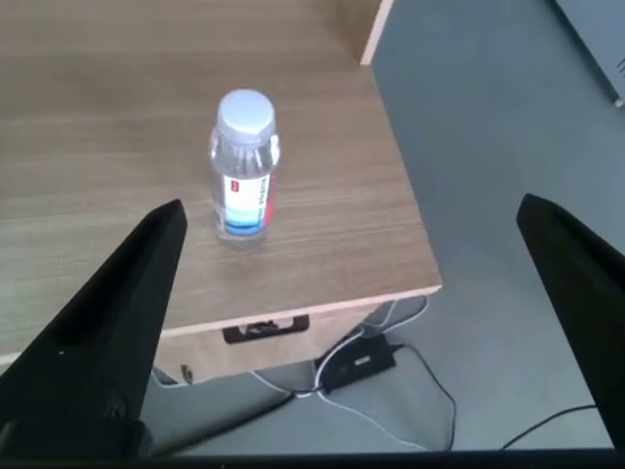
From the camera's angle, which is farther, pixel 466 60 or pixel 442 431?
pixel 466 60

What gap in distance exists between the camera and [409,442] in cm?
113.7

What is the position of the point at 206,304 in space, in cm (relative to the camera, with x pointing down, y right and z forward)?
(7.0, -10.6, 42.7)

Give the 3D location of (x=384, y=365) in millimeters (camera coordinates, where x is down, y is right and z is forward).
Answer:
(366, 202, 1184)

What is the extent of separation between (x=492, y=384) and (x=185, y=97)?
116.3cm

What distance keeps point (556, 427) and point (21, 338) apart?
53.82 inches

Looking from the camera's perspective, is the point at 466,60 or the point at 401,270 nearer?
the point at 401,270

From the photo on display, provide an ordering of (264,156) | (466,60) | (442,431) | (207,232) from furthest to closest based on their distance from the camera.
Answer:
1. (466,60)
2. (442,431)
3. (207,232)
4. (264,156)

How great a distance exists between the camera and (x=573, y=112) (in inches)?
67.33

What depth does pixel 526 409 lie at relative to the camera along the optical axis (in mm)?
1221

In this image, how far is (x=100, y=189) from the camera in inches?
17.51

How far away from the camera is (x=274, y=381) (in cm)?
114.4

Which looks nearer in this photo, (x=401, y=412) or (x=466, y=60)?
(x=401, y=412)

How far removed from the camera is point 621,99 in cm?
176.2

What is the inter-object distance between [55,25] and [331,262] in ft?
1.415

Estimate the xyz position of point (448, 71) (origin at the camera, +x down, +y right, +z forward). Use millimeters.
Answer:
(-649, 539, 1671)

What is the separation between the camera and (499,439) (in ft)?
3.866

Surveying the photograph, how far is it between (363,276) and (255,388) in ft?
2.552

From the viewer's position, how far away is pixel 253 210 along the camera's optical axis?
1.242 ft

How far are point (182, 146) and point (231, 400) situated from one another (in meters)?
0.826

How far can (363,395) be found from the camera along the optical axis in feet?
3.819

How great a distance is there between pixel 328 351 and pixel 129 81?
2.840 ft

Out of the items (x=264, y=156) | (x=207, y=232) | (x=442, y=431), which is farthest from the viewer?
(x=442, y=431)
